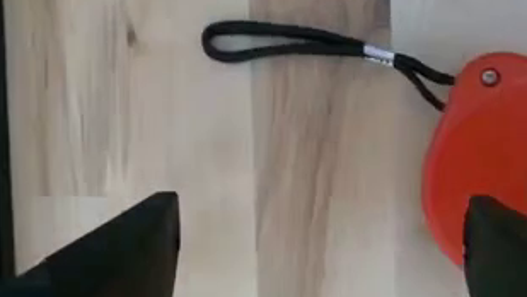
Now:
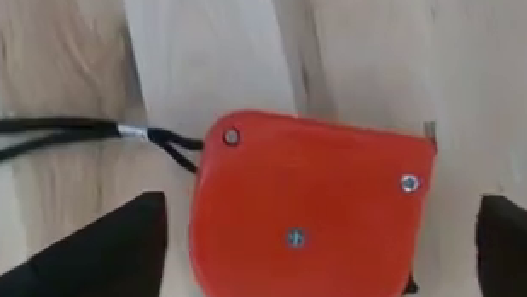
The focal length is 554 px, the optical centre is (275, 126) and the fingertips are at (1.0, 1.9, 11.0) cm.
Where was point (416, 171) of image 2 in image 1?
out of view
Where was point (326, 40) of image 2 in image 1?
out of view
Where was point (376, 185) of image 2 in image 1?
out of view
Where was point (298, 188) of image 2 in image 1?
out of view
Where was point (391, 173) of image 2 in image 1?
out of view
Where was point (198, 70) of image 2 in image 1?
[454, 2]
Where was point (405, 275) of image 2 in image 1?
out of view
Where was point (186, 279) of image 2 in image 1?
[402, 209]
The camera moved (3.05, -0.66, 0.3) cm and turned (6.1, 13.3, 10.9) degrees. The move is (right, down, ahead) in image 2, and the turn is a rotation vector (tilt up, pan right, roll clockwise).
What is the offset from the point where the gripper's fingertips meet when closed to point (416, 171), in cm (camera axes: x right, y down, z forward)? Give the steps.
Match in image 1: out of view, so can't triangulate
Depth ~ 13.7 cm
Right of the camera = (x - centre x) * depth / focal length = (416 - 275) * 13.7 / 554 = 3.5 cm
Down from the camera = (y - centre y) * depth / focal length = (171 - 126) * 13.7 / 554 = 1.1 cm
From the fingertips = (right, down, depth) - fingertips = (3.5, 1.1, 13.7) - (1.0, 1.9, 11.0) = (2.5, -0.8, 2.7) cm
Would the fingertips close on that exact spot? no
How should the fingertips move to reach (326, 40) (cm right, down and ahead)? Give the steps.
Match in image 1: out of view, so can't triangulate
Depth ~ 16.2 cm
Right of the camera = (x - centre x) * depth / focal length = (326 - 275) * 16.2 / 554 = 1.5 cm
Down from the camera = (y - centre y) * depth / focal length = (40 - 126) * 16.2 / 554 = -2.5 cm
From the fingertips = (right, down, depth) - fingertips = (1.5, -2.5, 16.2) - (1.0, 1.9, 11.0) = (0.5, -4.4, 5.2) cm
Would the fingertips close on that exact spot? no
